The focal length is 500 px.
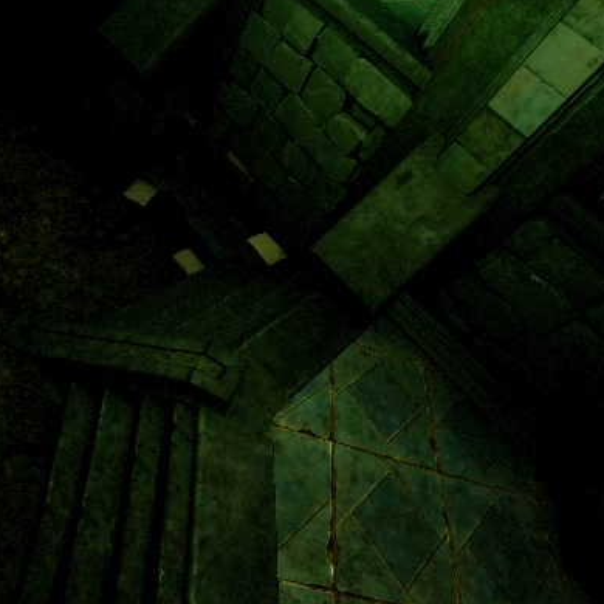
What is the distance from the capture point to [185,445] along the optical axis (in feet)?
13.8

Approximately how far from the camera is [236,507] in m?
4.11

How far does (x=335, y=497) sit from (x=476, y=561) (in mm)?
1457

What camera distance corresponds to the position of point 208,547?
12.6ft

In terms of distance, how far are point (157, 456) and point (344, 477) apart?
5.61 ft

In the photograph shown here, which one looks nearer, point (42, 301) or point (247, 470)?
point (247, 470)

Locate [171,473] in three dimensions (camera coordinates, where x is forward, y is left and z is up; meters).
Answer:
(4.04, 1.08, -1.37)

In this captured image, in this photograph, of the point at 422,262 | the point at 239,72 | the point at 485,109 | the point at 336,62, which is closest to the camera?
the point at 485,109

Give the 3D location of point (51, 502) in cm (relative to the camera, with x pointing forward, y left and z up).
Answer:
(408, 212, -168)

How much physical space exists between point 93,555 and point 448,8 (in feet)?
19.3

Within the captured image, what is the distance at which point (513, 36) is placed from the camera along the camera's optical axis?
175 inches

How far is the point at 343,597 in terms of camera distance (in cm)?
418

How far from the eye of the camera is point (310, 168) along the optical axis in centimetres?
633

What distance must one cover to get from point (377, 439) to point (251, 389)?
4.50 feet

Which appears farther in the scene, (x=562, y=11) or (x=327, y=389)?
(x=327, y=389)

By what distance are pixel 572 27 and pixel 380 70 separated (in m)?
1.86

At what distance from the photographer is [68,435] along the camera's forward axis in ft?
14.5

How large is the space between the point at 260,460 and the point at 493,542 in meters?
2.42

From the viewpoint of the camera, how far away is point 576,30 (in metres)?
4.05

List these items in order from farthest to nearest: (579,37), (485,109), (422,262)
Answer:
(422,262)
(485,109)
(579,37)

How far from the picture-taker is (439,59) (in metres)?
5.04

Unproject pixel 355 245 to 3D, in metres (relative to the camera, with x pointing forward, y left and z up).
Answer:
(5.27, -0.53, 0.61)

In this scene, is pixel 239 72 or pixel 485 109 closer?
pixel 485 109
